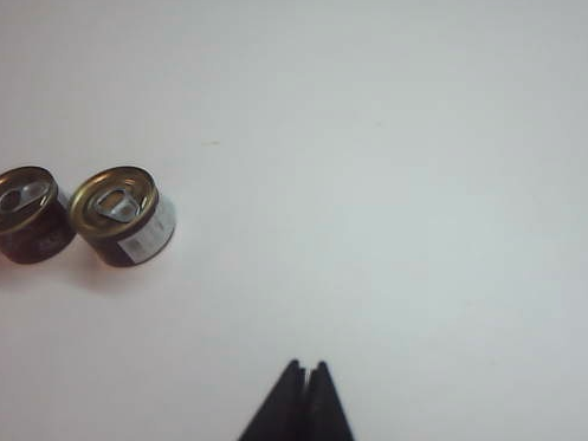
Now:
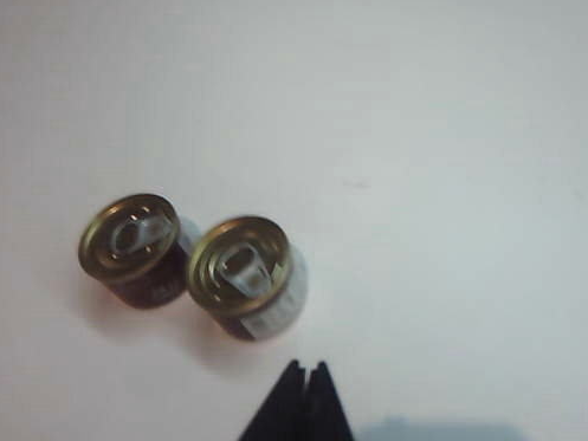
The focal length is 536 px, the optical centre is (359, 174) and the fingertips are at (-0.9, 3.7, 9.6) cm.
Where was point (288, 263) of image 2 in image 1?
[154, 194]
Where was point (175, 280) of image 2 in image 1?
[59, 233]
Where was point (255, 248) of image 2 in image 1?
[125, 189]
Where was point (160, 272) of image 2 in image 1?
[43, 224]
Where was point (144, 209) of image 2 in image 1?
[25, 179]
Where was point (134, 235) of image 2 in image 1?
[17, 198]
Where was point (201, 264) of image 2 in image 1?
[79, 205]
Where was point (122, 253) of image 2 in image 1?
[7, 212]
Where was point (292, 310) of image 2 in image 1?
[163, 235]
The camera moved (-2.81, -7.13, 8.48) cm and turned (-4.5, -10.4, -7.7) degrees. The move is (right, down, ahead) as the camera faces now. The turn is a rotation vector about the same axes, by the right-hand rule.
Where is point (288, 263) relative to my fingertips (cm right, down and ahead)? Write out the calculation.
Same point in image 1: (154, 194)
Lens distortion: small
Without the rotation = (154, 194) rotated by (4.5, 10.4, 7.7) degrees = (261, 132)
Disparity in y = 132 − 263 = -131 px
Pixels from centre = 132 − 174 = -42 px
Depth = (focal length × move down − pixels from centre × move ahead) / disparity = (536 × (-7.13) − (-42) × 8.48) / (-131) = (-3821.68 − (-356.16)) / (-131) = -3465.52 / (-131) = 26.5 cm
Right of the camera = (x − centre x) × depth / focal length = (288 − 359) × 26.5 / 536 = -3.5 cm
Down from the camera = (y − centre y) × depth / focal length = (263 − 174) × 26.5 / 536 = 4.4 cm
Offset = (right, down, depth) − fingertips = (-3.5, 4.4, 26.5) − (-0.9, 3.7, 9.6) = (-2.6, 0.7, 16.9) cm
Between the fingers? no
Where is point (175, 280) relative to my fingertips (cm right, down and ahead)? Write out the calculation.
Same point in image 1: (59, 233)
Lens distortion: small
Without the rotation = (59, 233) rotated by (4.5, 10.4, 7.7) degrees = (175, 157)
Disparity in y = 157 − 280 = -123 px
Pixels from centre = 157 − 174 = -17 px
Depth = (focal length × move down − pixels from centre × move ahead) / disparity = (536 × (-7.13) − (-17) × 8.48) / (-123) = (-3821.68 − (-144.16)) / (-123) = -3677.52 / (-123) = 29.9 cm
Right of the camera = (x − centre x) × depth / focal length = (175 − 359) × 29.9 / 536 = -10.3 cm
Down from the camera = (y − centre y) × depth / focal length = (280 − 174) × 29.9 / 536 = 5.9 cm
Offset = (right, down, depth) − fingertips = (-10.3, 5.9, 29.9) − (-0.9, 3.7, 9.6) = (-9.4, 2.2, 20.3) cm
Between the fingers? no
